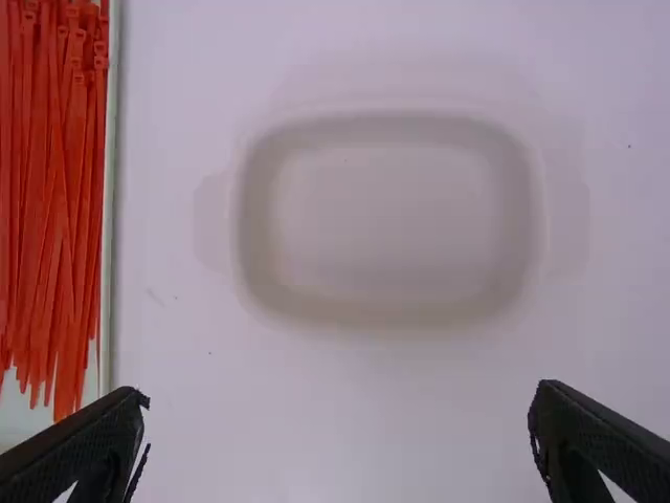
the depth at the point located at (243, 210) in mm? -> 267
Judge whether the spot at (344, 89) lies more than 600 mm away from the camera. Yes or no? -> no
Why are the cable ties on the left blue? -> They're actually red-orange, not blue.
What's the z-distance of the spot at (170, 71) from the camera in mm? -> 303
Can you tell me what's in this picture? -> A view down at a white surface with a blurry, pale rounded container in the middle, a bunch of cable ties in a tray on the left, and two dark gripper fingers at the bottom corners.
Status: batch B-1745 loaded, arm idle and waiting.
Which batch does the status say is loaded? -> B-1745
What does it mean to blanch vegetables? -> Boil them briefly, then chill in ice water.
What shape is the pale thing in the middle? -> A rectangle with rounded corners.
